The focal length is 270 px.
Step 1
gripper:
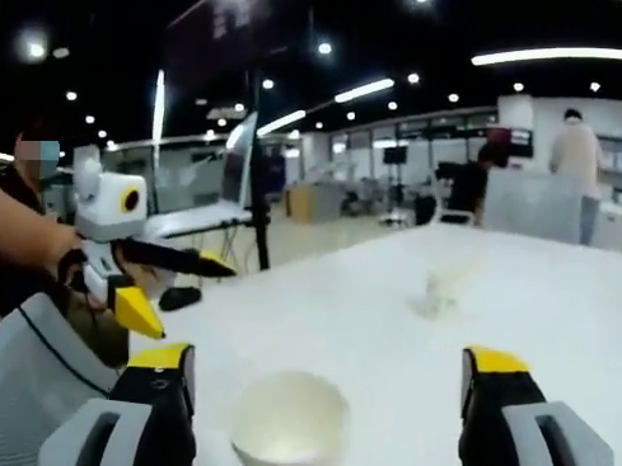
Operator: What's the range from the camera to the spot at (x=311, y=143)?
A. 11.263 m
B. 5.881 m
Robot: B.
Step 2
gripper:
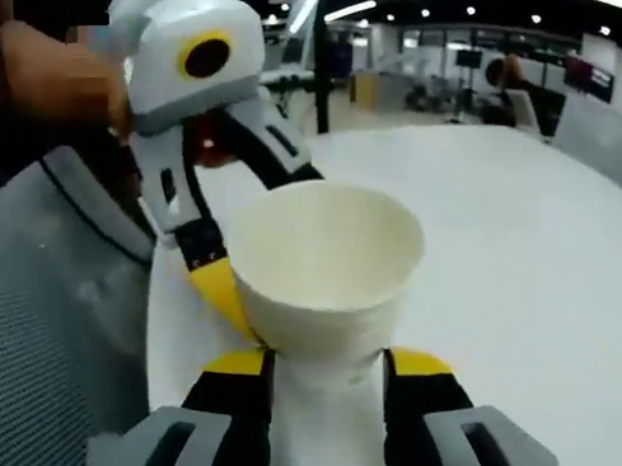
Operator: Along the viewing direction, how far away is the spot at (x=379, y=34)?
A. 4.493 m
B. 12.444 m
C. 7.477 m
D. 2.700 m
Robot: A.
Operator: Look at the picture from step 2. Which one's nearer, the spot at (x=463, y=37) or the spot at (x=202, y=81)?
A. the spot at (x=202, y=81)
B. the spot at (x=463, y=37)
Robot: A.
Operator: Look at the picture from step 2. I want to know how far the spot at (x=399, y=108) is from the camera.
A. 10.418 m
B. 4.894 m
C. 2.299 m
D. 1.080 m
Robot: B.
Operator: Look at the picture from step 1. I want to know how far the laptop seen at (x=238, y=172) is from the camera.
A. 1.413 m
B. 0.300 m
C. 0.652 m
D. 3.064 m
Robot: C.
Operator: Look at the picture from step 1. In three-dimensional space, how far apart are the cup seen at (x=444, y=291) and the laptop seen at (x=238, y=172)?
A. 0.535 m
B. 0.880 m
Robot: A.
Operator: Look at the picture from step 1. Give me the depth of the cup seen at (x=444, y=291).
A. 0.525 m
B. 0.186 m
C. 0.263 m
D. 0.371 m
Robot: D.
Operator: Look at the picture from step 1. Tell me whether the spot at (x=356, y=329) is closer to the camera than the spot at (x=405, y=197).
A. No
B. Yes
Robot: B.
